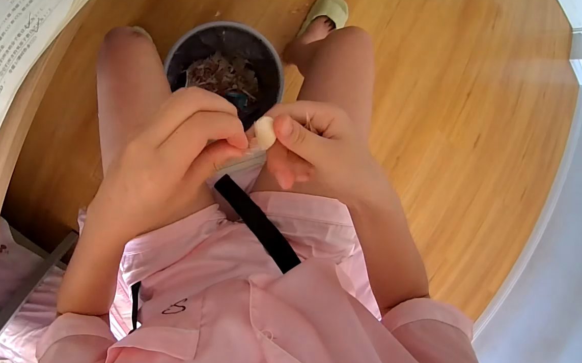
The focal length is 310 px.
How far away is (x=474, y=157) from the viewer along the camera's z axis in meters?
1.22

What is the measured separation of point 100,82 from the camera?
0.38 metres

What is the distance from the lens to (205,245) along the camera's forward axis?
1.407ft

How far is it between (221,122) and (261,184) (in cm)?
33.4

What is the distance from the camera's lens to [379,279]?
0.36 meters

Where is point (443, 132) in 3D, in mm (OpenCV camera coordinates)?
(616, -177, 1139)

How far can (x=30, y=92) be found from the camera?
0.17 meters

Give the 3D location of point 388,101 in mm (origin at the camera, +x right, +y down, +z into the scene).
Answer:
(360, -276, 1068)

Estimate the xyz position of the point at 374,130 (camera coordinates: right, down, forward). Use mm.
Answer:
(303, -176, 1087)

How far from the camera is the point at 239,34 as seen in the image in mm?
644

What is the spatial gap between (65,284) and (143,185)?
0.22 metres

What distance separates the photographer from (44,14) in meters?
0.15

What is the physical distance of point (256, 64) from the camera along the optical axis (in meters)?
0.77

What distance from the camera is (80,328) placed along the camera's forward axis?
0.26m
